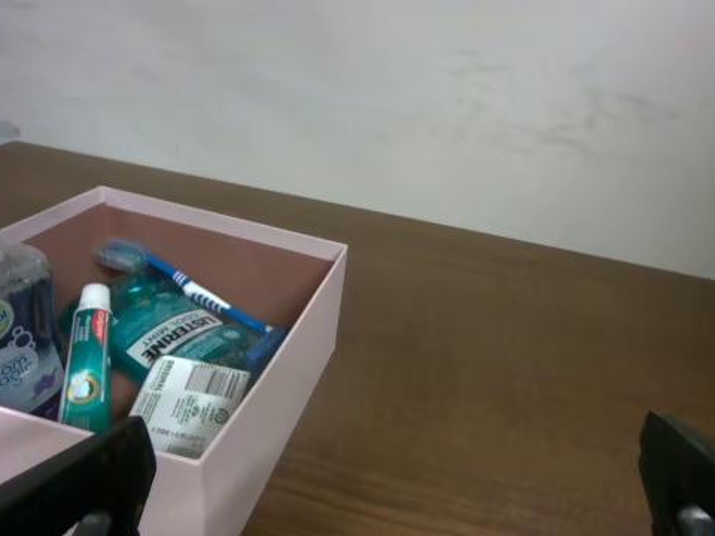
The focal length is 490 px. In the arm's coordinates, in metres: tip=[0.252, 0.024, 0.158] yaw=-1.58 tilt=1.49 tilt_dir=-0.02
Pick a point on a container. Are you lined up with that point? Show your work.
Container: pixel (264, 407)
Where the gripper would land if lowered straight down: below the image
Error right in the image ≈ -0.043 m
Error up in the image ≈ 0.105 m
Image right, in the arm's axes = (cos(yaw), sin(yaw)) = (cos(-1.58), sin(-1.58)) = (-0.009, -1.000)
Image up, in the arm's axes = (-sin(yaw), cos(yaw)) = (1.000, -0.009)
Move = error right * image right + error up * image up = -0.043 * (-0.009, -1.000) + 0.105 * (1.000, -0.009) = (0.105, 0.042) m
Target = tip + move = (0.252, 0.024) + (0.105, 0.042) = (0.357, 0.066) m
Distance to move = sqrt(0.105^2 + 0.042^2) = 0.113 m
Lined up (within 0.02 m)? 0.113 >= 0.02, so no
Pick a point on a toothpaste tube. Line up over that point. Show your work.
Toothpaste tube: pixel (88, 359)
Where the gripper would land if lowered straight down: below the image
Error right in the image ≈ -0.155 m
Error up in the image ≈ 0.153 m
Image right, in the arm's axes = (cos(yaw), sin(yaw)) = (cos(-1.58), sin(-1.58)) = (-0.009, -1.000)
Image up, in the arm's axes = (-sin(yaw), cos(yaw)) = (1.000, -0.009)
Move = error right * image right + error up * image up = -0.155 * (-0.009, -1.000) + 0.153 * (1.000, -0.009) = (0.154, 0.154) m
Target = tip + move = (0.252, 0.024) + (0.154, 0.154) = (0.406, 0.178) m
Distance to move = sqrt(0.154^2 + 0.154^2) = 0.218 m
Lined up already (within 0.02 m)? 0.218 >= 0.02, so no
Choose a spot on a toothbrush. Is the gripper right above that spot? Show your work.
Toothbrush: pixel (188, 286)
Where the gripper would land if lowered straight down: below the image
Error right in the image ≈ -0.129 m
Error up in the image ≈ 0.243 m
Image right, in the arm's axes = (cos(yaw), sin(yaw)) = (cos(-1.58), sin(-1.58)) = (-0.009, -1.000)
Image up, in the arm's axes = (-sin(yaw), cos(yaw)) = (1.000, -0.009)
Move = error right * image right + error up * image up = -0.129 * (-0.009, -1.000) + 0.243 * (1.000, -0.009) = (0.244, 0.127) m
Target = tip + move = (0.252, 0.024) + (0.244, 0.127) = (0.496, 0.151) m
Distance to move = sqrt(0.244^2 + 0.127^2) = 0.275 m
Lined up (within 0.02 m)? 0.275 >= 0.02, so no
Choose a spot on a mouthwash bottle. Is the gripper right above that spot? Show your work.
Mouthwash bottle: pixel (179, 335)
Where the gripper would land if lowered straight down: below the image
Error right in the image ≈ -0.115 m
Error up in the image ≈ 0.184 m
Image right, in the arm's axes = (cos(yaw), sin(yaw)) = (cos(-1.58), sin(-1.58)) = (-0.009, -1.000)
Image up, in the arm's axes = (-sin(yaw), cos(yaw)) = (1.000, -0.009)
Move = error right * image right + error up * image up = -0.115 * (-0.009, -1.000) + 0.184 * (1.000, -0.009) = (0.185, 0.113) m
Target = tip + move = (0.252, 0.024) + (0.185, 0.113) = (0.437, 0.137) m
Distance to move = sqrt(0.185^2 + 0.113^2) = 0.217 m
Lined up (within 0.02 m)? 0.217 >= 0.02, so no
